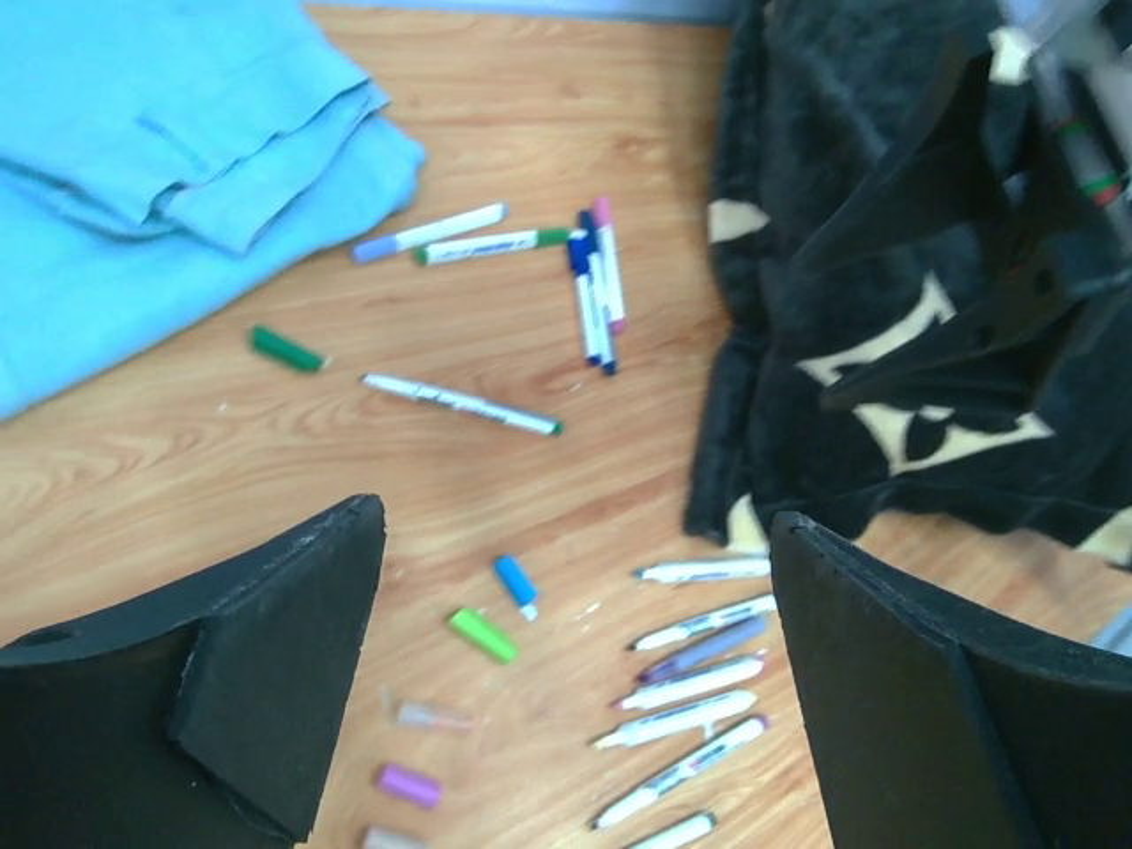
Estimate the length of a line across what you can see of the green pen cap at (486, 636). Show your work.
Real size ~ 4.1 cm
Opposite edges: (456, 614), (515, 657)
Size in pixels = sqrt((515 - 456)**2 + (657 - 614)**2) = 73 px
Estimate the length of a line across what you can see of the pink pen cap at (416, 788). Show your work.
Real size ~ 3.2 cm
Opposite edges: (378, 774), (440, 797)
Size in pixels = sqrt((440 - 378)**2 + (797 - 774)**2) = 66 px
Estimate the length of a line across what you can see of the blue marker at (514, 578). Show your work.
Real size ~ 4.1 cm
Opposite edges: (501, 556), (537, 615)
Size in pixels = sqrt((537 - 501)**2 + (615 - 556)**2) = 69 px
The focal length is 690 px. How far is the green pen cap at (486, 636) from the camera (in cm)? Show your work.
Distance from the camera = focal length * real size / size in pixels = 690 * 4.1 / 73 = 38.8 cm
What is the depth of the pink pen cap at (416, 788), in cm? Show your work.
Distance from the camera = focal length * real size / size in pixels = 690 * 3.2 / 66 = 33.5 cm
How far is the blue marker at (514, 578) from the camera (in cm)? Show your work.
Distance from the camera = focal length * real size / size in pixels = 690 * 4.1 / 69 = 41.0 cm
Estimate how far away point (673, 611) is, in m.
0.446
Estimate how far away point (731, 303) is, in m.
0.560
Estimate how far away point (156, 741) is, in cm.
7.1
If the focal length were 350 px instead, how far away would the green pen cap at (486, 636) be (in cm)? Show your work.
Distance from the camera = focal length * real size / size in pixels = 350 * 4.1 / 73 = 19.7 cm
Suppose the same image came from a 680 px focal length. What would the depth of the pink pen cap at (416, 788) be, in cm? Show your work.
Distance from the camera = focal length * real size / size in pixels = 680 * 3.2 / 66 = 33.0 cm
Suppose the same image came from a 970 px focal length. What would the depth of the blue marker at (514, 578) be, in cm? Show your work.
Distance from the camera = focal length * real size / size in pixels = 970 * 4.1 / 69 = 57.6 cm
